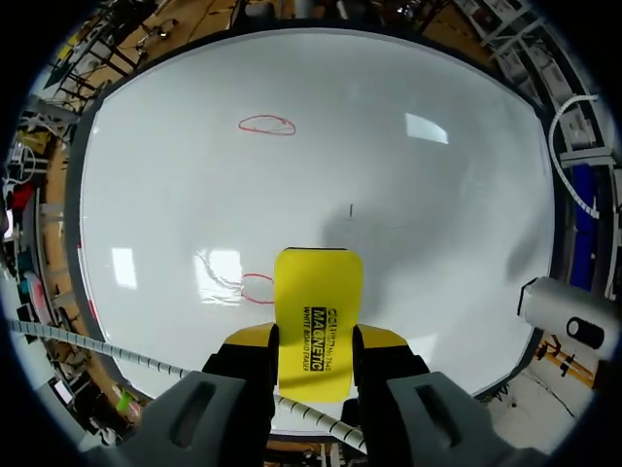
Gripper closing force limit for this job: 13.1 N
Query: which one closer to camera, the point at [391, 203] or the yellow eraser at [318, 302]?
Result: The yellow eraser at [318, 302], I think.
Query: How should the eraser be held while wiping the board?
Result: Grip it firmly, felt side flat on the board.
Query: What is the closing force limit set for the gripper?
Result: The closing force limit is 13.1 N.
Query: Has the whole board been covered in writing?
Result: No, most of the white surface is blank.
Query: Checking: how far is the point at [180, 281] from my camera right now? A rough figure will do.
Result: The point at [180, 281] sits about 19 cm away.
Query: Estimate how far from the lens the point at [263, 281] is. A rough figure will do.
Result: About 19 cm.
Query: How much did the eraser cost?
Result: I can't tell what it cost from a photo.
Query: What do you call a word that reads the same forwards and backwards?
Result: It is called a palindrome.
